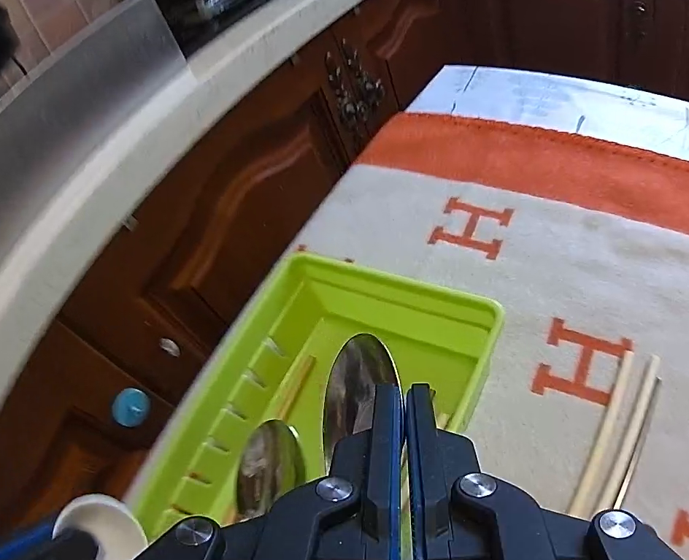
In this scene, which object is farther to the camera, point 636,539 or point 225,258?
point 225,258

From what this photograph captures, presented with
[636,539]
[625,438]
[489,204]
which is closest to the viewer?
[636,539]

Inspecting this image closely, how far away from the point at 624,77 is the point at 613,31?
3.76 inches

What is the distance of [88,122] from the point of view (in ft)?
1.02

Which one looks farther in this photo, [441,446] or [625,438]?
[625,438]

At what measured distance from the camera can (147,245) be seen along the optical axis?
1.165 ft

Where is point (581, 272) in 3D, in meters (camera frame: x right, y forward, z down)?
(0.133, 0.230, -0.005)

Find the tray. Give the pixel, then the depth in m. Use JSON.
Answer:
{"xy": [451, 315], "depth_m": 0.204}

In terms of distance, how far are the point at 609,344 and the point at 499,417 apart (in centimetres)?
6.9

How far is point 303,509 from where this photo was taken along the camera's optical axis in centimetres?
7.4

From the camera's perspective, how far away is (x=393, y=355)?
23.6 cm

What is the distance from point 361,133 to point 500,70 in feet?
0.71

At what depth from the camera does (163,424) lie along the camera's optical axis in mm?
403

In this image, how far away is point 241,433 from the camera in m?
0.23

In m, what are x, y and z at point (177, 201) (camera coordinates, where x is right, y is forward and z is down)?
(-0.147, 0.371, -0.069)

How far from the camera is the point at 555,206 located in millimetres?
264

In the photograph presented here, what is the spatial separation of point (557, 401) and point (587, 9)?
74.0 centimetres

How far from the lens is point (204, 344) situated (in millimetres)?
438

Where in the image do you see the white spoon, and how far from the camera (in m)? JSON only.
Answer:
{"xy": [104, 523], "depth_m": 0.138}
